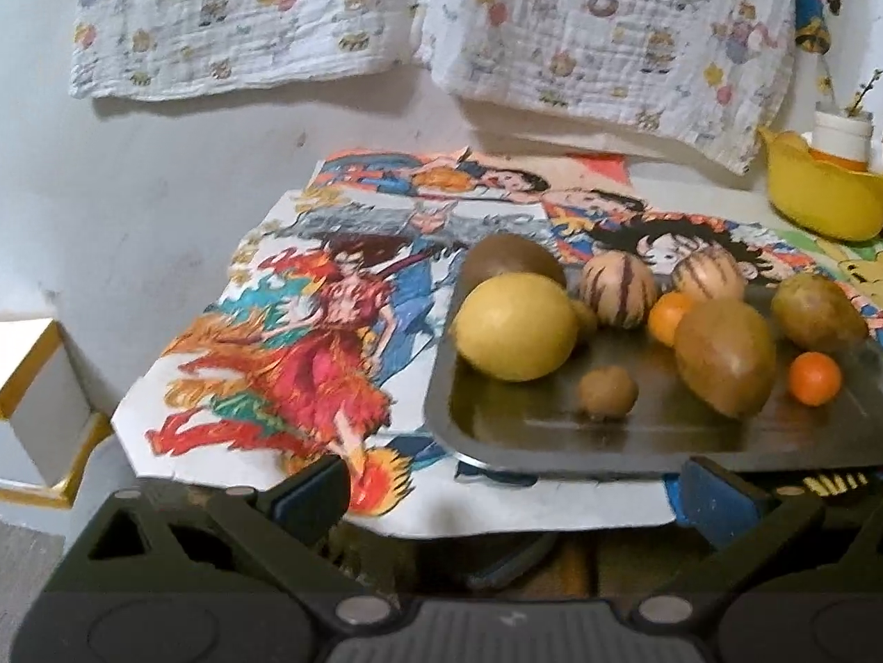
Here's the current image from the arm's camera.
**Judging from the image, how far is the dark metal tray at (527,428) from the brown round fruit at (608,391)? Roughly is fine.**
About 4 centimetres.

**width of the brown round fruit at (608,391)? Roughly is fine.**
About 3 centimetres.

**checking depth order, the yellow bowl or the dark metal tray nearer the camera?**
The dark metal tray.

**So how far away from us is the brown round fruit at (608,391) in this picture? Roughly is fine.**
About 24 centimetres.

